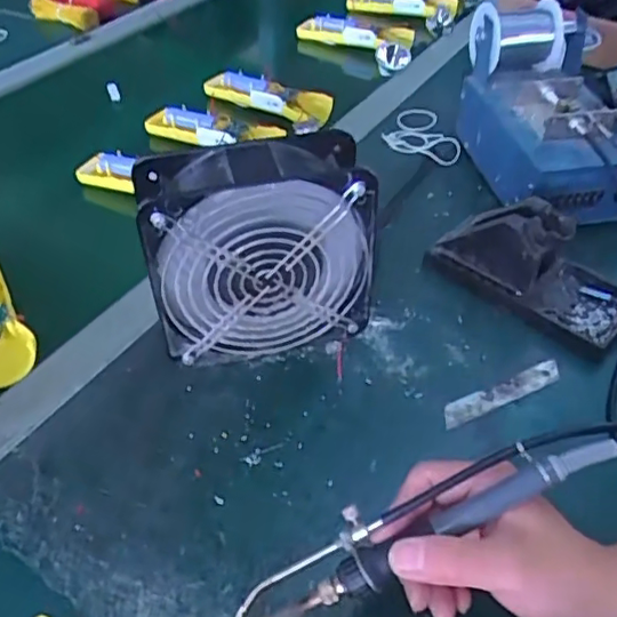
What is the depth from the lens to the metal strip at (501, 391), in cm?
46.3
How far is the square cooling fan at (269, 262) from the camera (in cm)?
45.0
